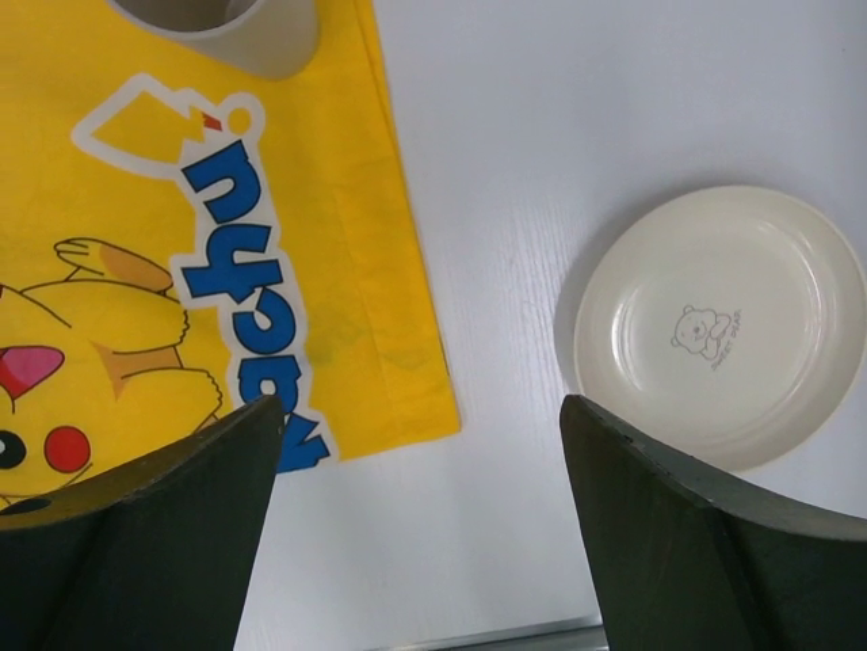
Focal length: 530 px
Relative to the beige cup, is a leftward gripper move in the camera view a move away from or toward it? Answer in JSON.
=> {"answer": "toward"}
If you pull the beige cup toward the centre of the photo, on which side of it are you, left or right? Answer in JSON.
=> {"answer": "right"}
